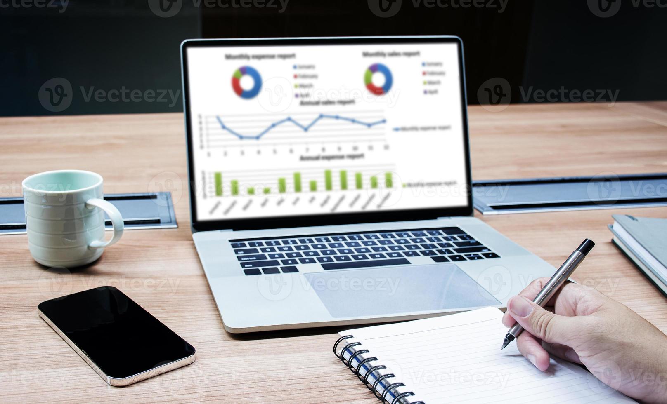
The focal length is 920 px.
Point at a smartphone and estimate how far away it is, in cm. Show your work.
Pixel: (116, 335)
Edges: (40, 303), (189, 363)
Span in pixels = sqrt((189 - 40)**2 + (363 - 303)**2) = 161 px
Physical span ~ 13.5 cm
Depth = focal length * physical span / span in pixels = 920 * 13.5 / 161 = 77.1 cm
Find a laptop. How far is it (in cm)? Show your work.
Pixel: (339, 182)
Edges: (181, 60), (504, 302)
Span in pixels = sqrt((504 - 181)**2 + (302 - 60)**2) = 404 px
Physical span ~ 43.2 cm
Depth = focal length * physical span / span in pixels = 920 * 43.2 / 404 = 98.4 cm
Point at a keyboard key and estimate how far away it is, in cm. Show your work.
Pixel: (365, 264)
Edges: (322, 266), (410, 261)
Span in pixels = sqrt((410 - 322)**2 + (266 - 261)**2) = 88 px
Physical span ~ 8.6 cm
Depth = focal length * physical span / span in pixels = 920 * 8.6 / 88 = 89.9 cm
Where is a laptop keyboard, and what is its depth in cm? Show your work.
Pixel: (357, 250)
Edges: (235, 254), (497, 254)
Span in pixels = 497 - 235 = 262 px
Physical span ~ 26.7 cm
Depth = focal length * physical span / span in pixels = 920 * 26.7 / 262 = 93.8 cm
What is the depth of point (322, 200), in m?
0.99
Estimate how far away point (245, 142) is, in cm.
97.8
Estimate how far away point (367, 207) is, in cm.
100.3
